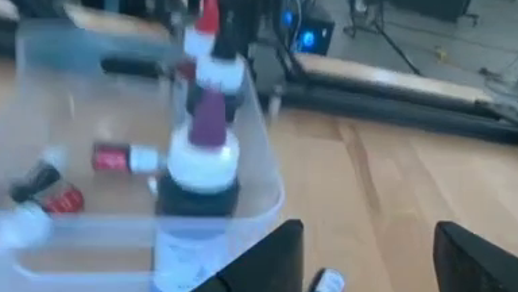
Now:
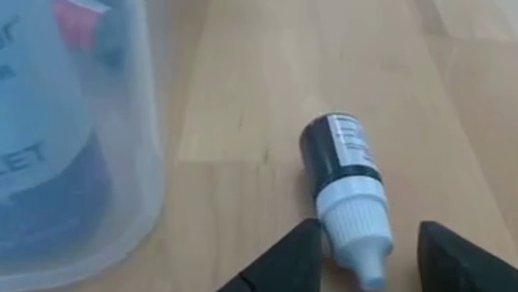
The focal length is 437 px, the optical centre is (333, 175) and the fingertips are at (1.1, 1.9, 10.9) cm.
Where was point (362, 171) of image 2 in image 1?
out of view
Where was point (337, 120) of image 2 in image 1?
[330, 272]
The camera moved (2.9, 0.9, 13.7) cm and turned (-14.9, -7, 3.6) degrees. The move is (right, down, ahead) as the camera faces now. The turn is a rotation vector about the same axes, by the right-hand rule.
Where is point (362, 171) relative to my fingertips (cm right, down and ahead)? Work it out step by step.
In image 1: out of view, so can't triangulate
Depth by eye ≈ 10.4 cm
Right of the camera = (x - centre x) * depth / focal length = (362 - 333) * 10.4 / 437 = 0.7 cm
Down from the camera = (y - centre y) * depth / focal length = (171 - 175) * 10.4 / 437 = -0.1 cm
Offset = (right, down, depth) - fingertips = (0.7, -0.1, 10.4) - (1.1, 1.9, 10.9) = (-0.4, -2.0, -0.5) cm
Is that point where the fingertips would close? no
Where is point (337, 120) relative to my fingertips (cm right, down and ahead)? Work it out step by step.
In image 1: (330, 272)
Lens distortion: small
Without the rotation = (330, 272) rotated by (14.9, 7, -3.6) degrees = (386, 155)
Parallax in x = 386 - 337 = 49 px
Pixels from centre = 386 - 333 = 53 px
Depth = (focal length * move right - pixels from centre * move ahead) / parallax = (437 * 2.9 - 53 * 13.7) / 49 = (1267.3 - 726.1) / 49 = 541.2 / 49 = 11.0 cm
Right of the camera = (x - centre x) * depth / focal length = (337 - 333) * 11.0 / 437 = 0.1 cm
Down from the camera = (y - centre y) * depth / focal length = (120 - 175) * 11.0 / 437 = -1.4 cm
Offset = (right, down, depth) - fingertips = (0.1, -1.4, 11.0) - (1.1, 1.9, 10.9) = (-1.0, -3.3, 0.1) cm
Is that point where the fingertips would close? no
